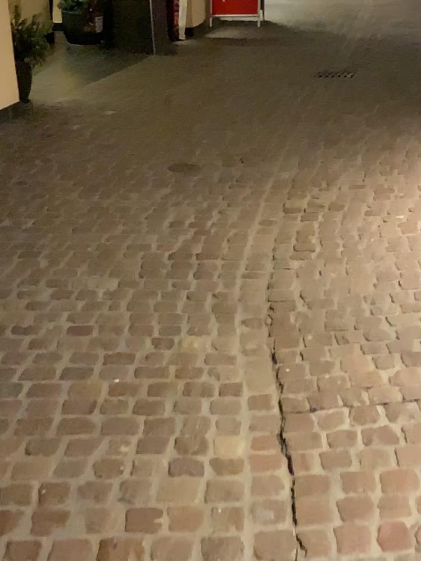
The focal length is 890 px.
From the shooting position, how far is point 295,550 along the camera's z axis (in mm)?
2041

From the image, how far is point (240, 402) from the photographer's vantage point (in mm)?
2684

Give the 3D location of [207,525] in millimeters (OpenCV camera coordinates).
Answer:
(-8, 590, 2147)

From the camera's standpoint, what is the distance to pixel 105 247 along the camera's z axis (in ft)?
12.9

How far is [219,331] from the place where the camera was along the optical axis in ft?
10.3

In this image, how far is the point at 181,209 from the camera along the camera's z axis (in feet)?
14.4

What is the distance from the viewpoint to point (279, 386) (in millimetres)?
2762

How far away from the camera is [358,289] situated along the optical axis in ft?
11.0

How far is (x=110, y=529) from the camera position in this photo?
2.14 meters

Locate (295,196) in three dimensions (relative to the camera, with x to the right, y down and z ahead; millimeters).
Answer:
(430, -422, 4488)

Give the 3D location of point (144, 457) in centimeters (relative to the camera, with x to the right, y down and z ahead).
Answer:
(-18, 48, 243)

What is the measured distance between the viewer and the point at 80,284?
354 centimetres
